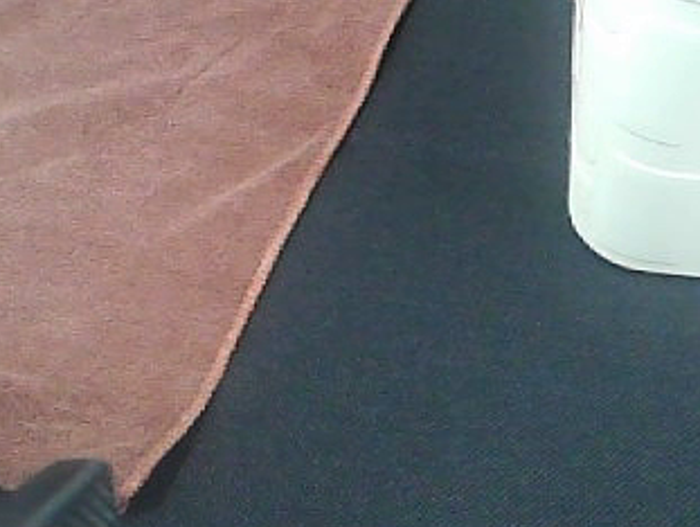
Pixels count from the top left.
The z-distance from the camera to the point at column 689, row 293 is 43 centimetres.
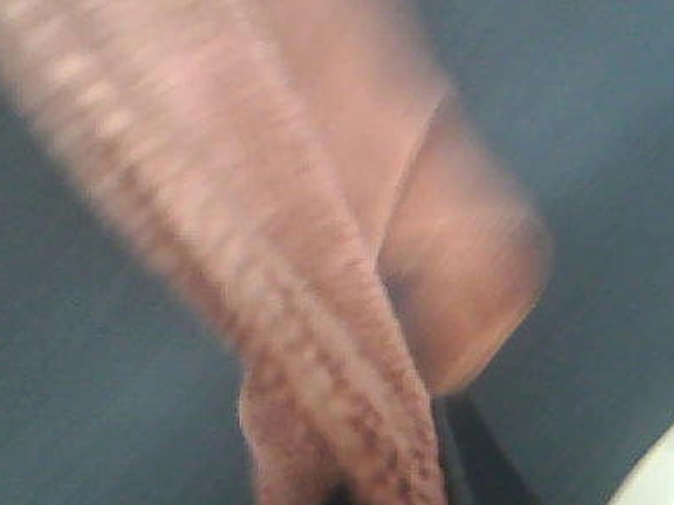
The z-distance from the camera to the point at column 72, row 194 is 23 centimetres.
